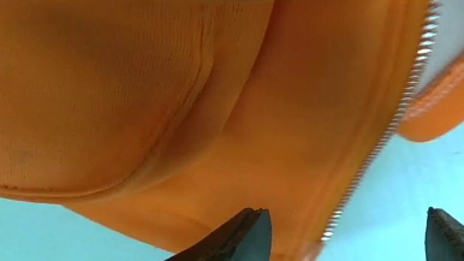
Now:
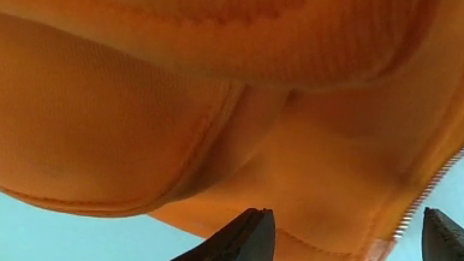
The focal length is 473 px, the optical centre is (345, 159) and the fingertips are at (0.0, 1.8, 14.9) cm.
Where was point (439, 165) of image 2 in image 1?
[362, 158]
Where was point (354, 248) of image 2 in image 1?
[287, 248]
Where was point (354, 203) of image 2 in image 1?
[288, 202]
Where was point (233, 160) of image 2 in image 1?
[194, 147]
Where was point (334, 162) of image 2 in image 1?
[271, 158]
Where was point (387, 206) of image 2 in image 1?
[318, 204]
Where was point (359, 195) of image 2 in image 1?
[294, 193]
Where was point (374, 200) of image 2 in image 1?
[306, 198]
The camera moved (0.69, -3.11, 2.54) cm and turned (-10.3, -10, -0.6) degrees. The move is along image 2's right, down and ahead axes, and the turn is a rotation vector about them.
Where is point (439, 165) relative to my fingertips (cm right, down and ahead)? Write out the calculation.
In image 1: (362, 158)
Lens distortion: small
Without the rotation = (362, 158) rotated by (10.3, 10, 0.6) degrees = (448, 71)
Disparity in y = 71 - 165 = -94 px
Pixels from centre = 71 - 159 = -88 px
Depth = (focal length * move down - pixels from centre * move ahead) / disparity = (473 * (-3.11) - (-88) * 2.54) / (-94) = (-1471.03 - (-223.52)) / (-94) = -1247.51 / (-94) = 13.3 cm
Right of the camera = (x - centre x) * depth / focal length = (439 - 345) * 13.3 / 473 = 2.6 cm
Down from the camera = (y - centre y) * depth / focal length = (165 - 159) * 13.3 / 473 = 0.2 cm
Offset = (right, down, depth) - fingertips = (2.6, 0.2, 13.3) - (0.0, 1.8, 14.9) = (2.6, -1.6, -1.6) cm
Between the fingers? no
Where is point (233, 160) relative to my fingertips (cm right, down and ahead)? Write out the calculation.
In image 1: (194, 147)
Lens distortion: small
Without the rotation = (194, 147) rotated by (10.3, 10, 0.6) degrees = (280, 61)
Disparity in y = 61 - 160 = -99 px
Pixels from centre = 61 - 159 = -98 px
Depth = (focal length * move down - pixels from centre * move ahead) / disparity = (473 * (-3.11) - (-98) * 2.54) / (-99) = (-1471.03 - (-248.92)) / (-99) = -1222.11 / (-99) = 12.3 cm
Right of the camera = (x - centre x) * depth / focal length = (233 - 345) * 12.3 / 473 = -2.9 cm
Down from the camera = (y - centre y) * depth / focal length = (160 - 159) * 12.3 / 473 = 0.0 cm
Offset = (right, down, depth) - fingertips = (-2.9, 0.0, 12.3) - (0.0, 1.8, 14.9) = (-2.9, -1.8, -2.6) cm
Between the fingers? no
